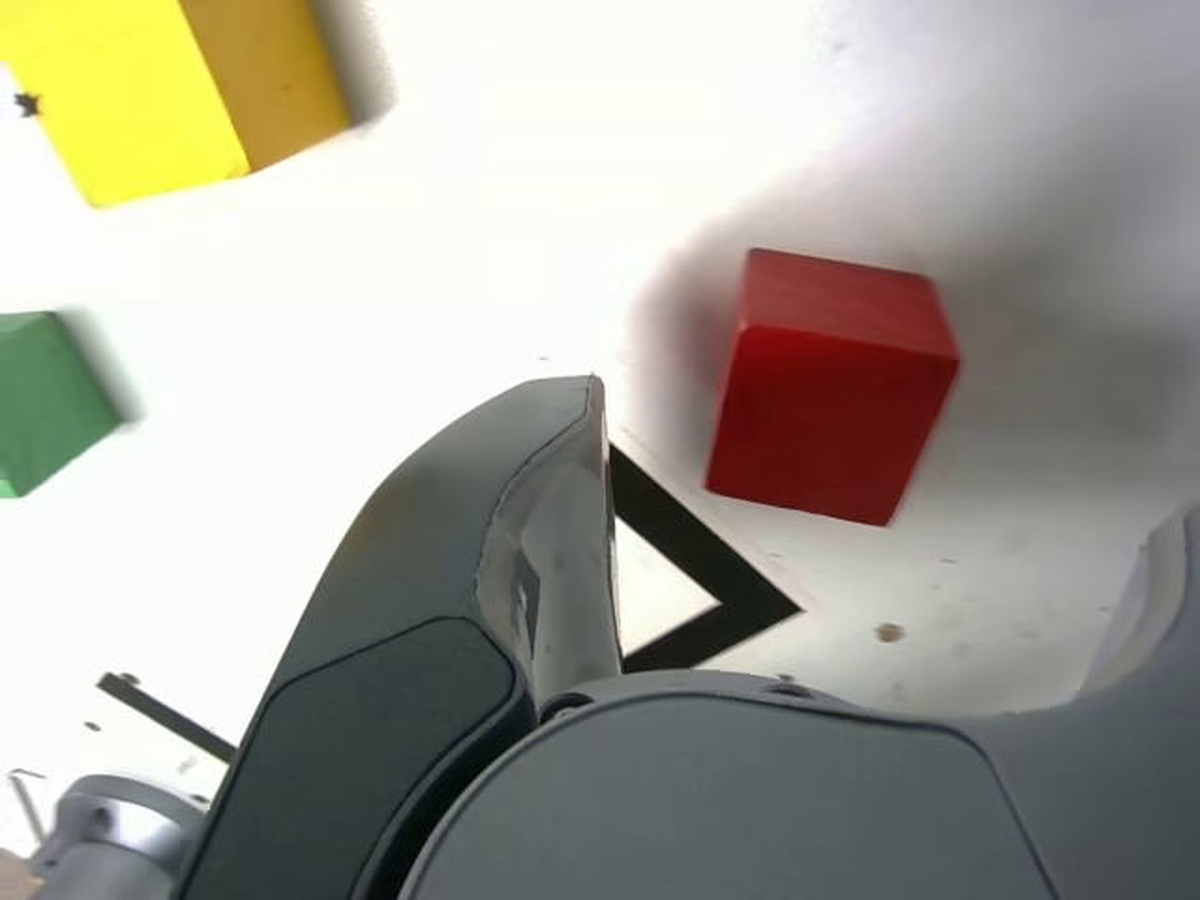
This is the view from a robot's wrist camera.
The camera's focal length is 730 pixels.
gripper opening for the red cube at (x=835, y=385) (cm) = 4
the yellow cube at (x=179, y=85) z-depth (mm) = 126
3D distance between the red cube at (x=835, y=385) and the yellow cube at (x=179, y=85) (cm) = 13
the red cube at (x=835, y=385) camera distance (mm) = 135
